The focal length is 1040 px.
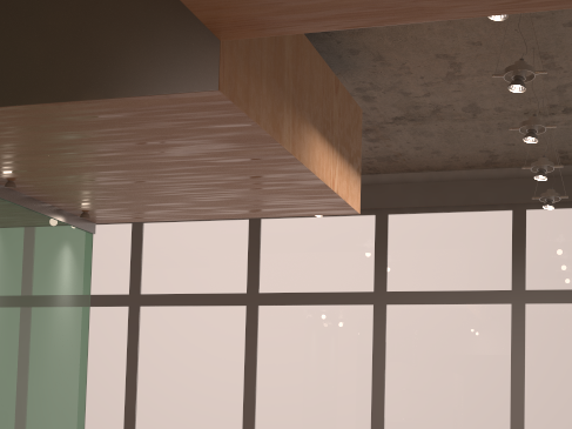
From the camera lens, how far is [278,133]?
428 centimetres

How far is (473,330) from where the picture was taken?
7579 millimetres

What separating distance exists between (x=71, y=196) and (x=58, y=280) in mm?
538

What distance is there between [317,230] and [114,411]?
2213mm

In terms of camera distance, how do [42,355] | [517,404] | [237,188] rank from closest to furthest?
[237,188] < [42,355] < [517,404]

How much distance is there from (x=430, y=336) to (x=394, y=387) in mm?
463

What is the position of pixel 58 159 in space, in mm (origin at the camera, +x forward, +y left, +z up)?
(4635, 1010, 241)

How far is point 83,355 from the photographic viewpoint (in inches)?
232

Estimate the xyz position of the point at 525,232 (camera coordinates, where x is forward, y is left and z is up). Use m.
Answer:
(7.61, -1.74, -0.13)

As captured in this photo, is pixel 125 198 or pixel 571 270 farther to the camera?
pixel 571 270

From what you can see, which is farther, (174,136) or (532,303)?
(532,303)

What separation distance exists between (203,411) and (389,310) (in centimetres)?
167

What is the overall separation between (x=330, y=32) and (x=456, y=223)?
292cm

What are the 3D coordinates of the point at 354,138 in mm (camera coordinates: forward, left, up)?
(5556, -359, 396)

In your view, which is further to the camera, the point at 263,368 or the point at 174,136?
the point at 263,368

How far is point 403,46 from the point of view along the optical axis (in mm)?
5387

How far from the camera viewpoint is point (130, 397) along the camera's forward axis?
8.27m

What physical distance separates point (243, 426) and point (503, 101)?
3285mm

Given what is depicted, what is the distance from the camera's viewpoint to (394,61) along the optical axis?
5606mm

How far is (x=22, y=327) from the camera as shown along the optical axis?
5.30m

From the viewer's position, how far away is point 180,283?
27.4ft

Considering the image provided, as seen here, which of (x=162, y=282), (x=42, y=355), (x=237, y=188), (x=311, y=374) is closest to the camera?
(x=237, y=188)

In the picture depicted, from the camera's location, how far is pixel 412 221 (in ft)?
25.9
